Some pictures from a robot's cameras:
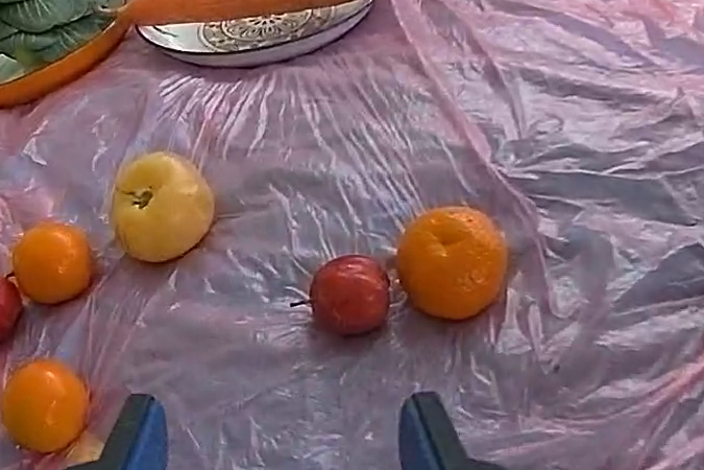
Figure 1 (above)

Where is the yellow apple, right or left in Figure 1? left
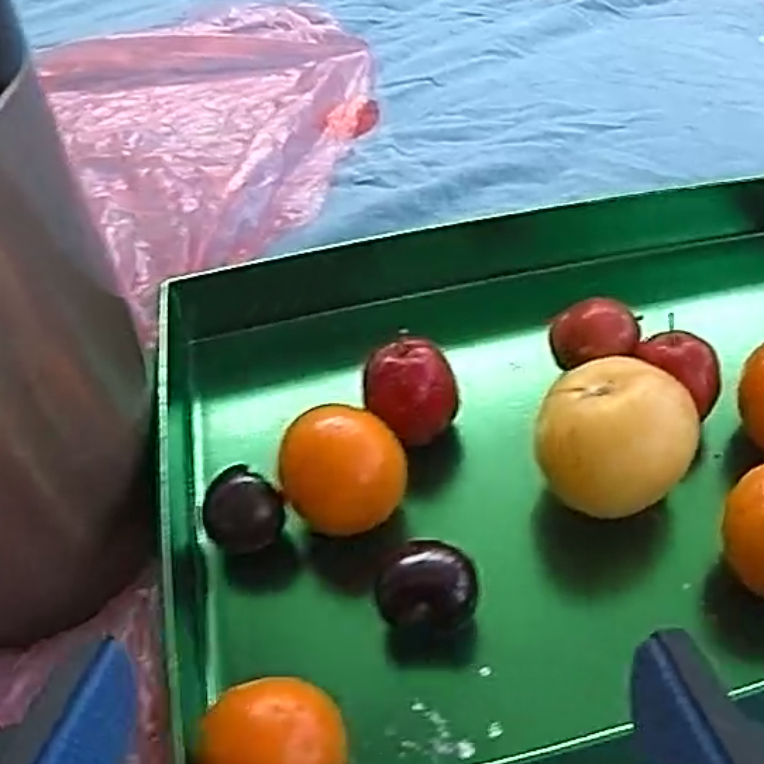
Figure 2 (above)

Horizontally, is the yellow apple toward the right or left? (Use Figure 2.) right
